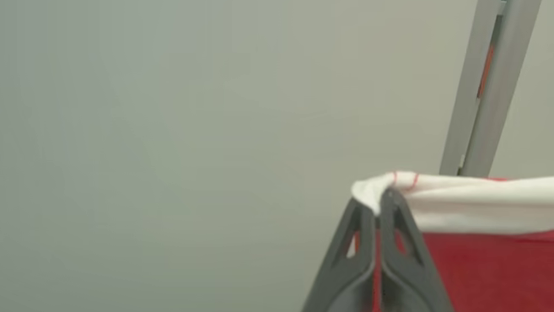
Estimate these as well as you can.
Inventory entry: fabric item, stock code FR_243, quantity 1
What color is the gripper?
The gripper is dark gray.
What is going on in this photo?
A dark gray gripper at the bottom of the view is at the edge of a white and red fabric item, which seems to be pinched between its jaws. Behind it is a plain, pale gray surface, with light gray strips at the upper right.
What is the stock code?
FR_243
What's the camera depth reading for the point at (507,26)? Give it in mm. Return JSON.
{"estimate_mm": 442}
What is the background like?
A plain, pale gray surface
